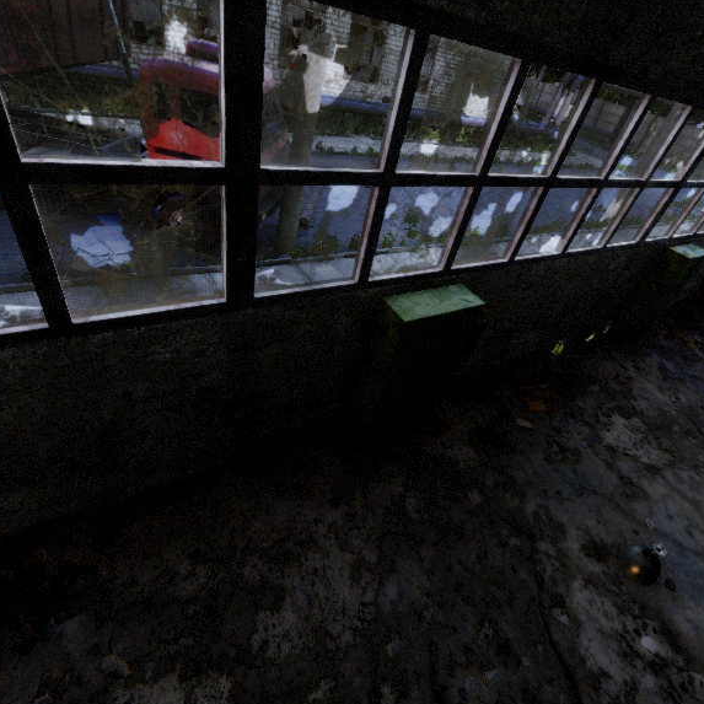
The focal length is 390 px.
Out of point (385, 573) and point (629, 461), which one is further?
point (629, 461)

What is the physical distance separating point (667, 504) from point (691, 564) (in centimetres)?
96

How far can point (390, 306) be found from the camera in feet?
14.7

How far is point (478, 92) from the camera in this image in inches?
1220

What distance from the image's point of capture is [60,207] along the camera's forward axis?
9710 millimetres

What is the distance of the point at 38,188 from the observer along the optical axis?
8401mm

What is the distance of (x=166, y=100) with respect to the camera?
1771cm

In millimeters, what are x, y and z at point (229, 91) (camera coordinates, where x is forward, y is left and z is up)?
(2547, 806, 1720)

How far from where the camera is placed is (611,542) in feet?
18.4

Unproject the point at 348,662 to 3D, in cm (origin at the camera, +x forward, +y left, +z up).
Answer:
(406, 3, -310)

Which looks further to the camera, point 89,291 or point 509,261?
point 89,291

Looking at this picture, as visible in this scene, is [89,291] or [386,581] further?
[89,291]

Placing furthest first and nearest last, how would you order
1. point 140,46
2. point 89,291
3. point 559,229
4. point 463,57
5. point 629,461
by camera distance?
point 463,57
point 140,46
point 559,229
point 89,291
point 629,461

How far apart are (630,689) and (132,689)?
5059 mm

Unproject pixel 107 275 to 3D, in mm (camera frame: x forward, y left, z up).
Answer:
(7871, 4833, 1535)

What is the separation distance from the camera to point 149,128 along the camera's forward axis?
758 cm

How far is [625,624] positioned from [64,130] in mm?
13667

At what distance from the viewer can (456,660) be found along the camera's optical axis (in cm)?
423

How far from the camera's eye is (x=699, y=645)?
478 centimetres

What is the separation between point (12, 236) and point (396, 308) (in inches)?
352

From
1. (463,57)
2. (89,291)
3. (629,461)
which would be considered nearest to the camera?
(629,461)

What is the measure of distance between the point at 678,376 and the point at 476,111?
3106 cm

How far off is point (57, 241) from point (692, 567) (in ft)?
42.2
